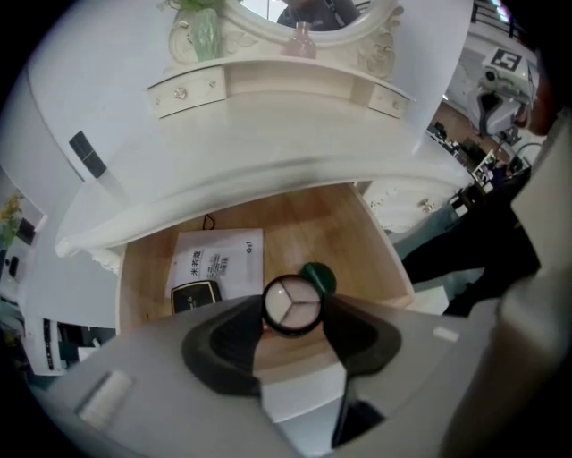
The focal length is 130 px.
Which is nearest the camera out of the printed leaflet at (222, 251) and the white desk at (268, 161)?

white desk

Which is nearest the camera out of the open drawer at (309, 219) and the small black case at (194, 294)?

small black case

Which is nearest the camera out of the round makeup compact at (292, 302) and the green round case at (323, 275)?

round makeup compact

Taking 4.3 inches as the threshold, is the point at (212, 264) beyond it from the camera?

yep

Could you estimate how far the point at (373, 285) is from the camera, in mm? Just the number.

157

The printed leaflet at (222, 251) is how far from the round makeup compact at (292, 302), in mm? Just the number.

149

